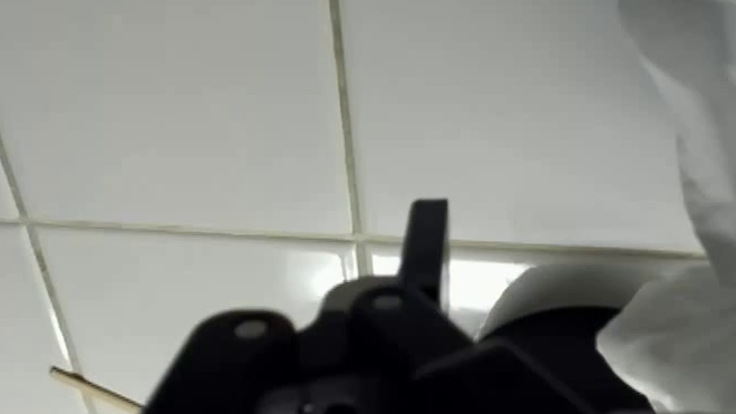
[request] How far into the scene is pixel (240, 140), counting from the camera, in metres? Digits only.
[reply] 0.250
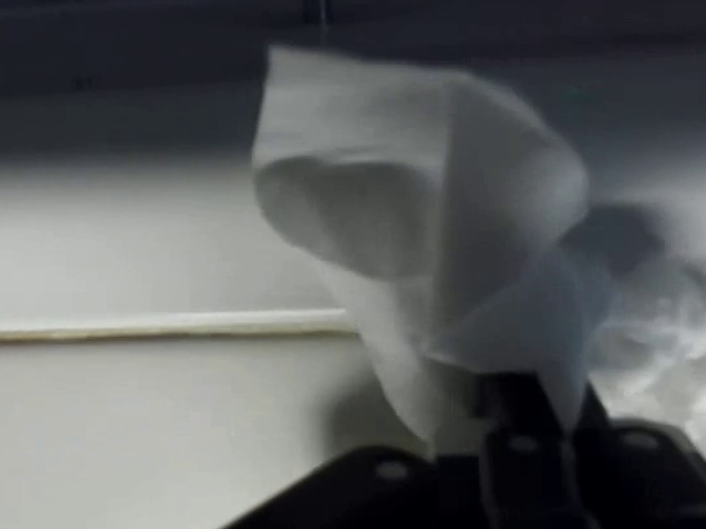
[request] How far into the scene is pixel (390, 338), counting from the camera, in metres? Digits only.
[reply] 0.153
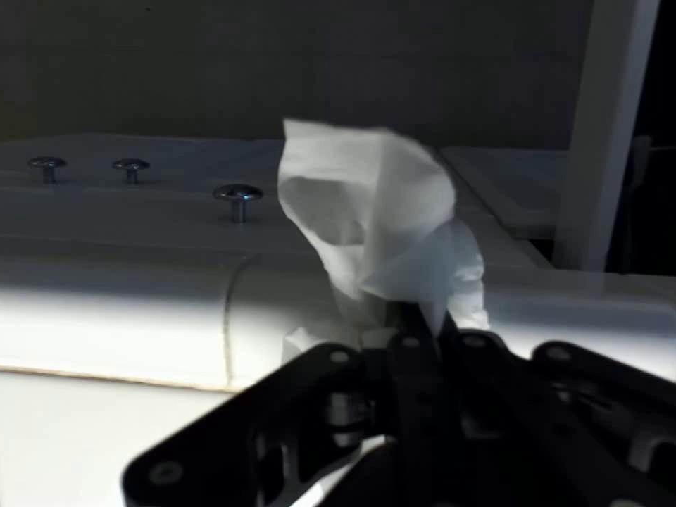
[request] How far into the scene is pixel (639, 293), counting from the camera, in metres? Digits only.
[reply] 0.187
